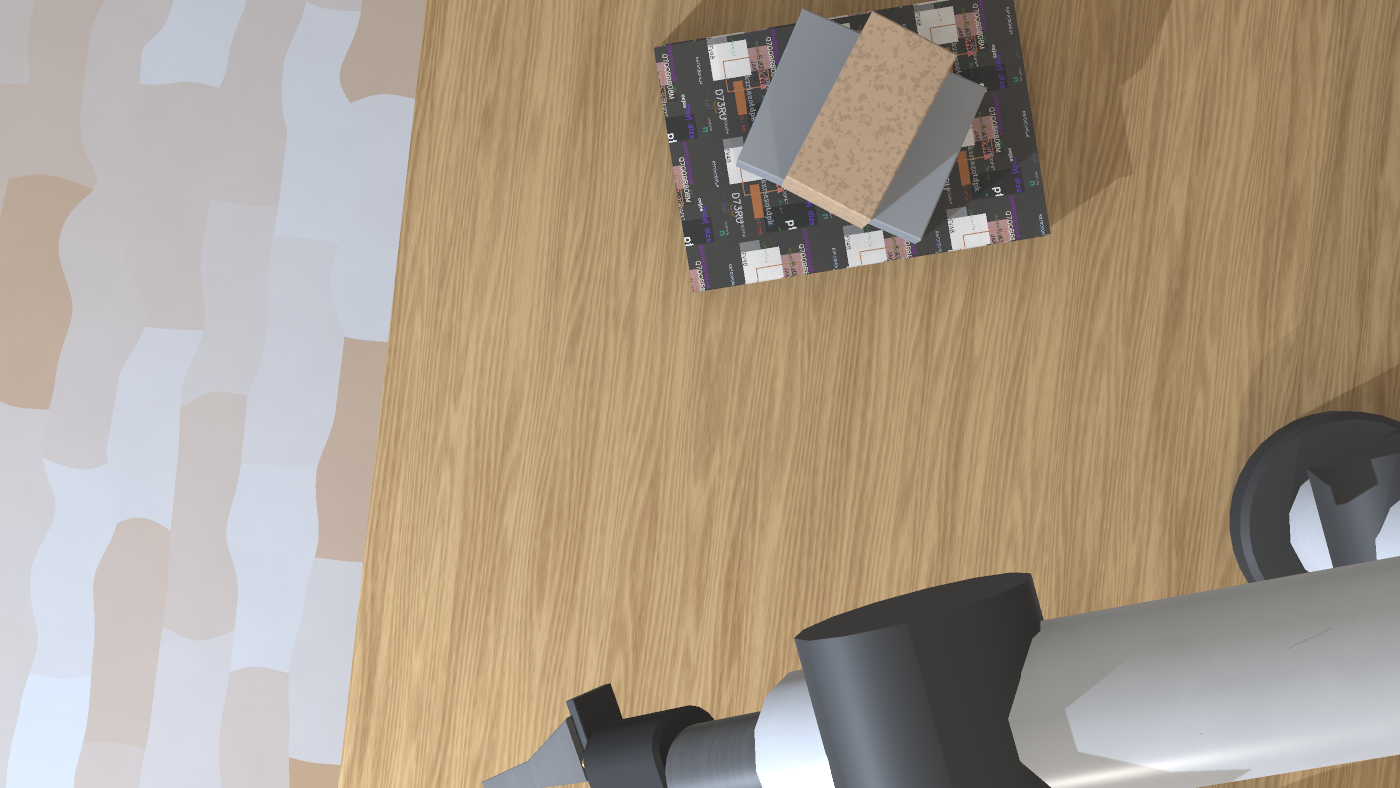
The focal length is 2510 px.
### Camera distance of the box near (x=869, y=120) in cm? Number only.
123

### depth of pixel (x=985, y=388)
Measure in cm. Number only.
136

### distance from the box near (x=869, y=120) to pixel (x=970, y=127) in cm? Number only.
13

